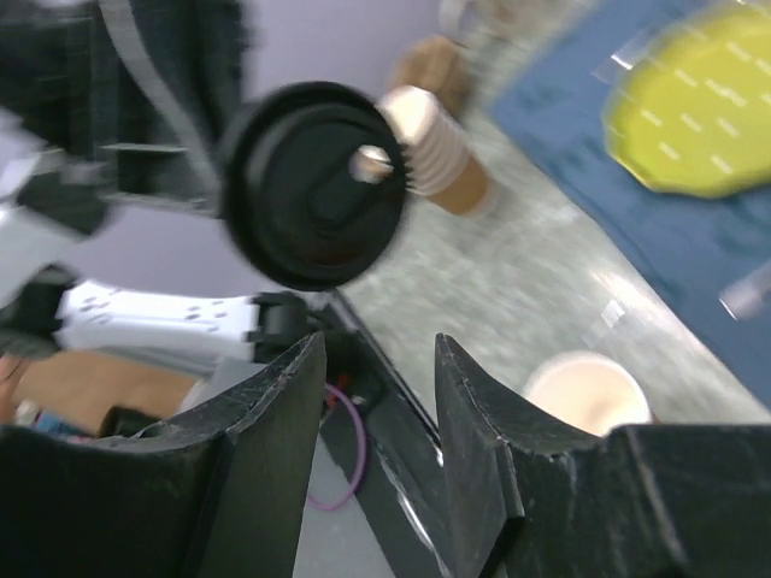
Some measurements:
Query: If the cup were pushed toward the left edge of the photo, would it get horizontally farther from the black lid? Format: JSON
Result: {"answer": "no"}
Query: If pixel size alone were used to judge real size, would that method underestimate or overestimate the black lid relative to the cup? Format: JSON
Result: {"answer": "overestimate"}
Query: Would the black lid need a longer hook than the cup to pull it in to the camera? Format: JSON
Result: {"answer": "no"}
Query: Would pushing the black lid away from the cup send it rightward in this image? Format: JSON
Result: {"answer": "no"}
